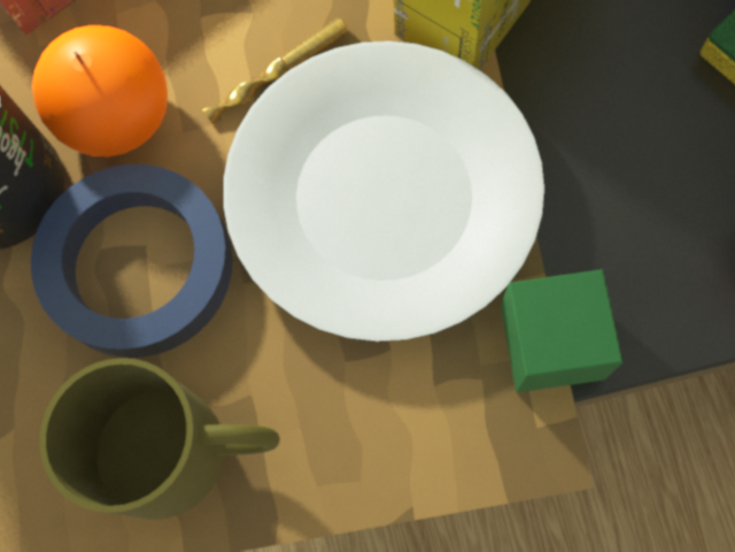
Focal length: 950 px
(1) What distance is there between the mug @ <138, 441> and the cube @ <559, 330>, in inches?
Solution: about 9.5 inches
(2) Give me the direct distance from the plate @ <383, 191> to the spot at pixel <457, 312>. [inches]
Solution: about 3.6 inches
(3) The spot at pixel <556, 338> to the spot at pixel <400, 1>, how far, in inches?
Solution: about 8.8 inches
(4) Which of these two is further from the camera: the cube @ <559, 330>, the plate @ <383, 191>?
Solution: the plate
(5) How long would a straight line from the spot at pixel <670, 137> to the spot at pixel <76, 25> be, in inches?
Solution: about 15.1 inches
(6) Could you estimate how much farther the spot at pixel <76, 25> is from the camera than the mug @ <138, 441>, in inches?
Solution: about 3.2 inches
